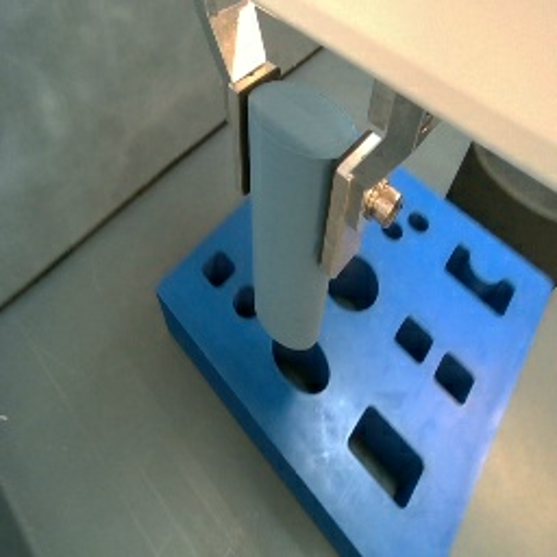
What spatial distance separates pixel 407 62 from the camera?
6.8 centimetres

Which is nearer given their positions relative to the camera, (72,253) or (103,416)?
(103,416)

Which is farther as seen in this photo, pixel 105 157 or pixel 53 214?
pixel 105 157

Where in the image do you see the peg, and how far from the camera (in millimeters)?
(290, 229), 136 millimeters

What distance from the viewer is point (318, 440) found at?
0.715 feet

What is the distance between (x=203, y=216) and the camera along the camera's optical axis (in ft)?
1.192

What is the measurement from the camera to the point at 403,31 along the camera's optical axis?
67 mm

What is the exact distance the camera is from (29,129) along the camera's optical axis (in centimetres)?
30.4

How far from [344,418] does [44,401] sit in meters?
0.236

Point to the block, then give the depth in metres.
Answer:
(327,447), 0.216 metres

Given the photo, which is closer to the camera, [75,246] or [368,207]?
[368,207]

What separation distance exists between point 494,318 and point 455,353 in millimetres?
45

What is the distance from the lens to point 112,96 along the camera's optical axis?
0.344 metres

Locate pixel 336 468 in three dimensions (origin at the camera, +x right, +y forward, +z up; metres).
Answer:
(0.040, 0.211, -0.088)

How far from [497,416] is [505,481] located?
0.060m

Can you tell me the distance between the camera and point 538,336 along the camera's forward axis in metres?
0.314

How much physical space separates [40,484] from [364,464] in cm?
24.0

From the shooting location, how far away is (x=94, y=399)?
0.274 meters

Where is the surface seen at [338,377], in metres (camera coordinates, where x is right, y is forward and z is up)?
(0.046, 0.237, -0.050)
